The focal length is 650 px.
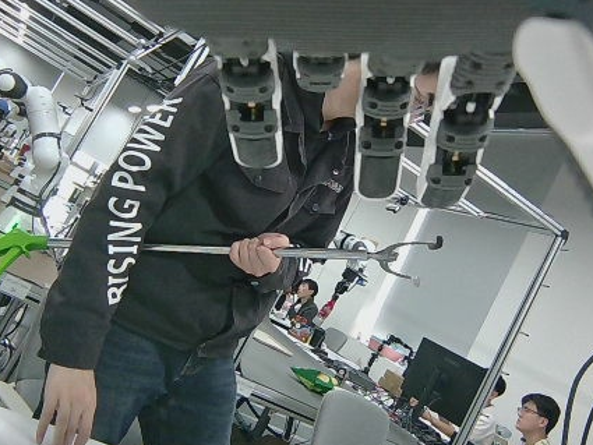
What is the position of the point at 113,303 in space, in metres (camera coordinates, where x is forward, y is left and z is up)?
(1.074, 0.299, -0.132)

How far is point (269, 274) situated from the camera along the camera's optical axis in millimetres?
1307

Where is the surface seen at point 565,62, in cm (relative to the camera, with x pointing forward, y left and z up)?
(7.7, -3.3, 2.0)

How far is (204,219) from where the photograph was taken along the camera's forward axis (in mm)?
1260

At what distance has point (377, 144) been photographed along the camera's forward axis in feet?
0.81

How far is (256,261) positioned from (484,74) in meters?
1.06

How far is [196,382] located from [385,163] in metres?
1.22

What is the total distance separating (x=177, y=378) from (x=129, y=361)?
4.65 inches

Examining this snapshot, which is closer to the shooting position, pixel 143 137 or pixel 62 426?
pixel 62 426

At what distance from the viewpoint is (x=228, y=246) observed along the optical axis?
1.29m

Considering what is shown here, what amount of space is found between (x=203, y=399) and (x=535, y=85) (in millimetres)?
1397

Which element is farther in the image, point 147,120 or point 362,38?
point 147,120

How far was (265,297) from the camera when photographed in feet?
4.53

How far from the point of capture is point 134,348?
130.7 centimetres

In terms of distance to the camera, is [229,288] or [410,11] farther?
[229,288]

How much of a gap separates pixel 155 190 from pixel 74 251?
0.17 meters

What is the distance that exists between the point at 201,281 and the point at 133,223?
0.25 metres

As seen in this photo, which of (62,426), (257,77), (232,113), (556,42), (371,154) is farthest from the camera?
(62,426)

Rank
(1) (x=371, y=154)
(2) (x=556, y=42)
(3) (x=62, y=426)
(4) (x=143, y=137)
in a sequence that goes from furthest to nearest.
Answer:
(4) (x=143, y=137) > (3) (x=62, y=426) > (1) (x=371, y=154) > (2) (x=556, y=42)

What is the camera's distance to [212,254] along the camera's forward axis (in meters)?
1.30

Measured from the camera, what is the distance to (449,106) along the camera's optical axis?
19.6cm

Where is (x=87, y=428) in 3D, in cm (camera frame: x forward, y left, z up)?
(98.4, 31.2, -30.8)

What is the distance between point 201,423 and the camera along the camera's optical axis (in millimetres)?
1410
